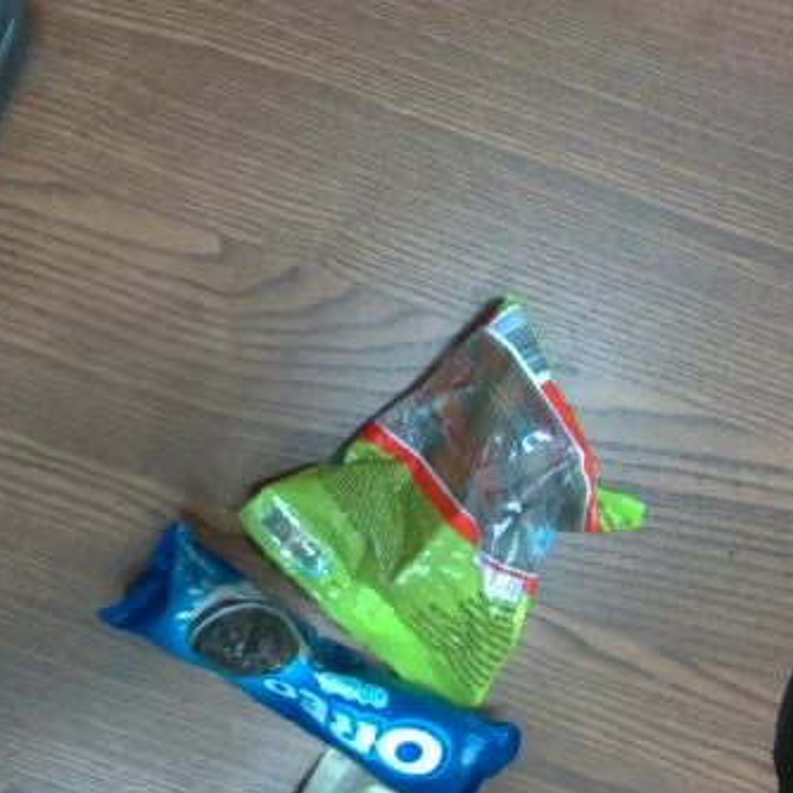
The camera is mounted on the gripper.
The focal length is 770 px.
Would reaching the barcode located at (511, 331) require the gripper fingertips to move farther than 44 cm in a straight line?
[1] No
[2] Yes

1

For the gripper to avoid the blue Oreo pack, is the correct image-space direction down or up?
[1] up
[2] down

1

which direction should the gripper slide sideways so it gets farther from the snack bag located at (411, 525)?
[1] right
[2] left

2

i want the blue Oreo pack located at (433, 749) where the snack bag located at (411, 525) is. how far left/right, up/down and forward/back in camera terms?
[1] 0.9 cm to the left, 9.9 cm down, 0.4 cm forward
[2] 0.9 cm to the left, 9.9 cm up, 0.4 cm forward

2

